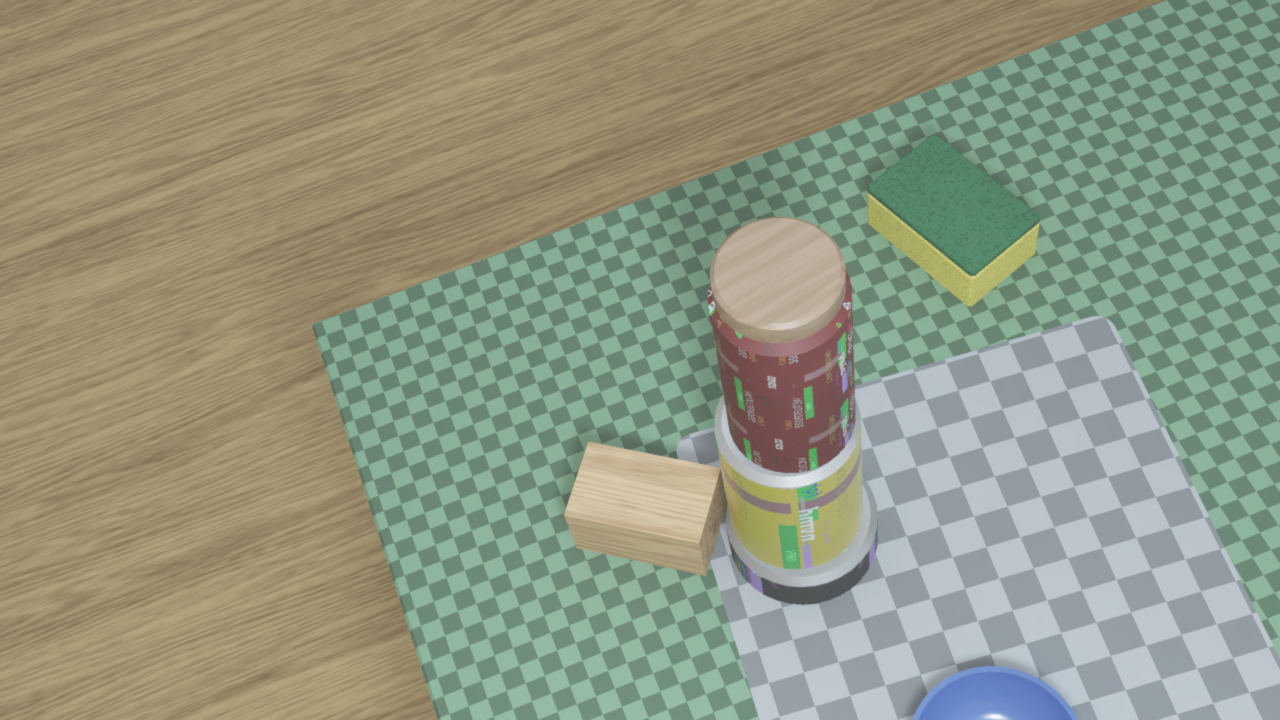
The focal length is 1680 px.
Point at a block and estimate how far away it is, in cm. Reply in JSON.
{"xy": [647, 508], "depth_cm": 94.1}
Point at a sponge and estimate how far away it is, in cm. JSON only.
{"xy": [952, 219], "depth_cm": 102.1}
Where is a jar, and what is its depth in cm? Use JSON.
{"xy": [784, 343], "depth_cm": 72.6}
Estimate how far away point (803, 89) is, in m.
1.928
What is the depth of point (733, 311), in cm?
71.9
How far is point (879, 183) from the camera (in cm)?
104.2
